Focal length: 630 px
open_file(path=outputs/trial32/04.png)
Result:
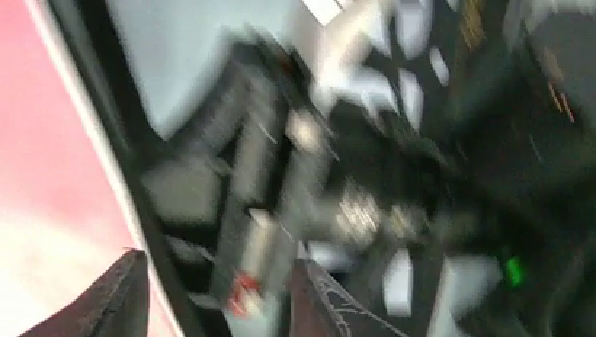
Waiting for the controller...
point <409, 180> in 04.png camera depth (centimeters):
25.3
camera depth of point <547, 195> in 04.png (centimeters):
22.9
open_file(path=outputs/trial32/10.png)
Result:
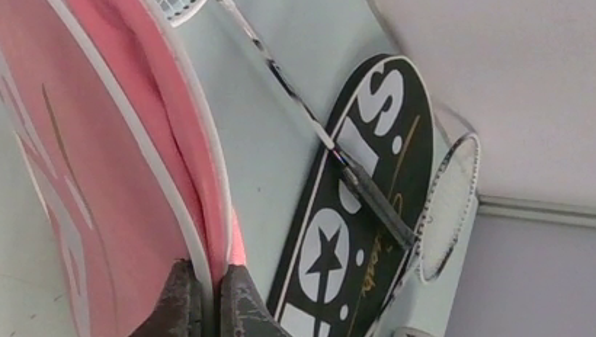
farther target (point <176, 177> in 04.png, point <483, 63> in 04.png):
point <483, 63> in 04.png
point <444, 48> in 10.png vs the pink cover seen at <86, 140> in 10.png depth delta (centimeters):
61.3
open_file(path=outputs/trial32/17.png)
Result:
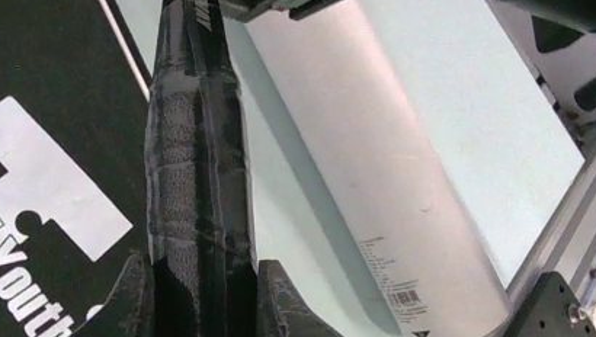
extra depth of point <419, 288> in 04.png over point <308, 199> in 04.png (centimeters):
25.2
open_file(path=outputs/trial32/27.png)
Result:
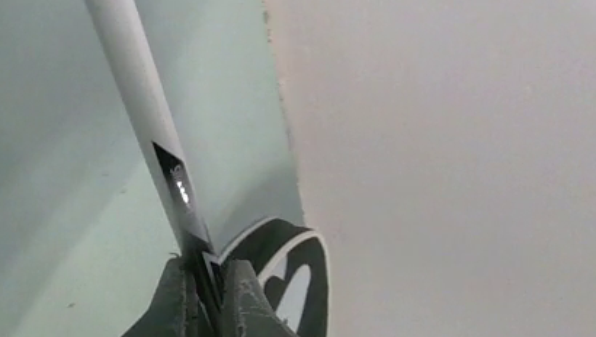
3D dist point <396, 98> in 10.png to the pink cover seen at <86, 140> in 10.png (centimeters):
58.8
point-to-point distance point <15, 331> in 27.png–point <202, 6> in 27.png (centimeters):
10.8
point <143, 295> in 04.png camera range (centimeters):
13.4
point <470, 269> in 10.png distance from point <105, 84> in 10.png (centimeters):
104.8
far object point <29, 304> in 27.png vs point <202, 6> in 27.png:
point <202, 6> in 27.png
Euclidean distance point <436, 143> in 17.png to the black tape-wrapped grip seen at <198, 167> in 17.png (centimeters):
35.9
